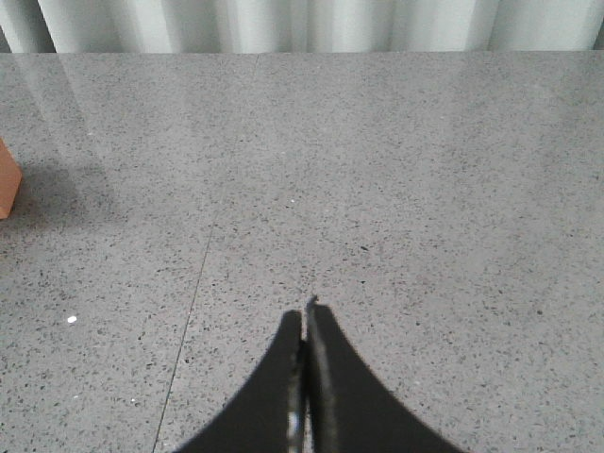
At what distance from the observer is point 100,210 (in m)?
0.40

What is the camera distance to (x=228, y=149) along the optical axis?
0.46 meters

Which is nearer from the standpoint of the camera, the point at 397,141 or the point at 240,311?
the point at 240,311

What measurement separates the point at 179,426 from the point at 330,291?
0.13 m

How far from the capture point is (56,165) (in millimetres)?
448

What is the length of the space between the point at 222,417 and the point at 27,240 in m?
0.37

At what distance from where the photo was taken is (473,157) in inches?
17.51

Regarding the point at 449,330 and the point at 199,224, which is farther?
the point at 199,224

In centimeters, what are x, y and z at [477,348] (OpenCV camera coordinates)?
(11.2, 8.4, 29.6)

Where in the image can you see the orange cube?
[8, 184]

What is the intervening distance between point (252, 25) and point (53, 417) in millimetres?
505

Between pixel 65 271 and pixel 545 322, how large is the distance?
1.115 ft

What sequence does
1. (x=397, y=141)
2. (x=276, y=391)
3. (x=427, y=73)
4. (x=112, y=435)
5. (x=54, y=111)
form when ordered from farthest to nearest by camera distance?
(x=427, y=73) > (x=54, y=111) > (x=397, y=141) > (x=112, y=435) > (x=276, y=391)

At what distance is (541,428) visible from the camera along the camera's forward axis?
25.9cm

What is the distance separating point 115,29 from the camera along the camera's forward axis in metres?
0.65

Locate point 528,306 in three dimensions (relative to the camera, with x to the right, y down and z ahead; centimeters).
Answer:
(15.6, 6.2, 31.9)

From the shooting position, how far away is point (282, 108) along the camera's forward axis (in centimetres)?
52.0

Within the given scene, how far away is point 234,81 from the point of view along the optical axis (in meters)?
0.57
